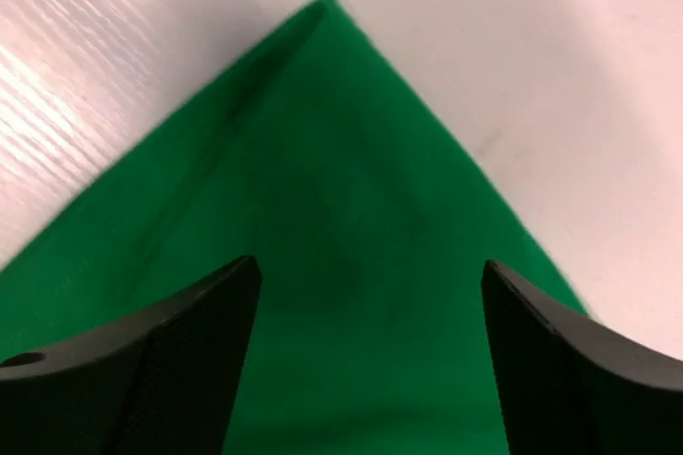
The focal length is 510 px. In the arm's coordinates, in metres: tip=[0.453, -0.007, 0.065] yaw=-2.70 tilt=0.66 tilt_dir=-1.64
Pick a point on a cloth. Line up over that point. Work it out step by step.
Cloth: at (306, 163)
Going straight down, the gripper lands at: (323, 211)
Offset right in the image ~ -0.007 m
Offset up in the image ~ 0.019 m
Image right, in the arm's axes = (cos(yaw), sin(yaw)) = (cos(-2.70), sin(-2.70)) = (-0.904, -0.427)
Image up, in the arm's axes = (-sin(yaw), cos(yaw)) = (0.427, -0.904)
Move = offset right * image right + offset up * image up = -0.007 * (-0.904, -0.427) + 0.019 * (0.427, -0.904) = (0.014, -0.014) m
Target = tip + move = (0.453, -0.007) + (0.014, -0.014) = (0.467, -0.021) m
Length of the move = sqrt(0.014**2 + (-0.014)**2) = 0.01980 m
Lined up before the move (within 0.02 m)? 0.01980 < 0.02, so yes
